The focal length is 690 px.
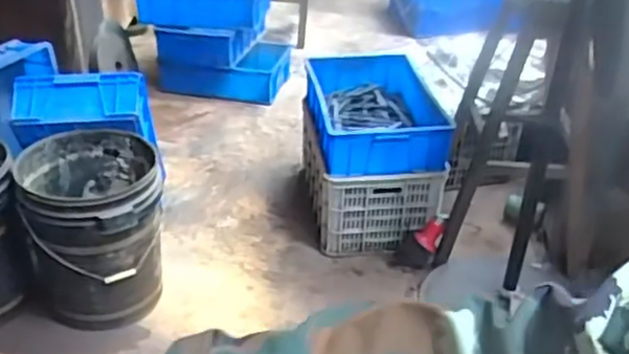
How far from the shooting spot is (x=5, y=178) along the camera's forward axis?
1.712 metres

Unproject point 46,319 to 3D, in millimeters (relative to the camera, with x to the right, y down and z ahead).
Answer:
(-720, 384, 1813)

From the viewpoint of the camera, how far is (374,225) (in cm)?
210.9

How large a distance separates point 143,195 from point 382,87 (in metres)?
1.029

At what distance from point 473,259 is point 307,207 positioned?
577 mm

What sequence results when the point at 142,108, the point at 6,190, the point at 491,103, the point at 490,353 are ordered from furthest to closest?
the point at 491,103
the point at 142,108
the point at 6,190
the point at 490,353

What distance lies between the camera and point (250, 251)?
2.144 m

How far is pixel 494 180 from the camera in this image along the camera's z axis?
2.494 meters

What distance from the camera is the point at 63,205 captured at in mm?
1609

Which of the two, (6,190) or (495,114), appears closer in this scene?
(6,190)

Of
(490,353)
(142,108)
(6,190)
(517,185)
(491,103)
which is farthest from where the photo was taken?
(517,185)

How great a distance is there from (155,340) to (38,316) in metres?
0.320

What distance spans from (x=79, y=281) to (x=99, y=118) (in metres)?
0.439

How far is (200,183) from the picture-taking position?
2.548 m

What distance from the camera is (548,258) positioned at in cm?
219.5

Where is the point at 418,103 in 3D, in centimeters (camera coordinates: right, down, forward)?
(34.7, -24.8, 235.9)

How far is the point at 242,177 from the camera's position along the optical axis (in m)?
2.547

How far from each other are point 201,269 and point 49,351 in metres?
0.514

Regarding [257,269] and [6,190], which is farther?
[257,269]

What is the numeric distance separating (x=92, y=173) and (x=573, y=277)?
141.5cm

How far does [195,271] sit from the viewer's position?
213.1 centimetres

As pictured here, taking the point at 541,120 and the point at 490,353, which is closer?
the point at 490,353

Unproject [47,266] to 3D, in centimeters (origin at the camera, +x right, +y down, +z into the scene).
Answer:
(-68.7, 23.0, 173.7)
